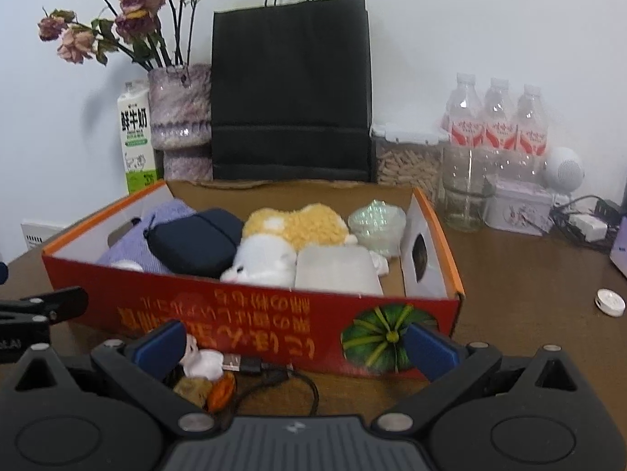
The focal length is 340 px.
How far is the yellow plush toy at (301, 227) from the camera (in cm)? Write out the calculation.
True span ~ 10.0 cm
Edges: (242, 233), (346, 224)
Span in pixels = sqrt((346 - 242)**2 + (233 - 224)**2) = 104 px
Depth = focal length * true span / span in pixels = 340 * 10.0 / 104 = 32.7 cm
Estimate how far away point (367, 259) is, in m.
0.272
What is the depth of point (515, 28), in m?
0.409
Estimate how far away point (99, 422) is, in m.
0.049
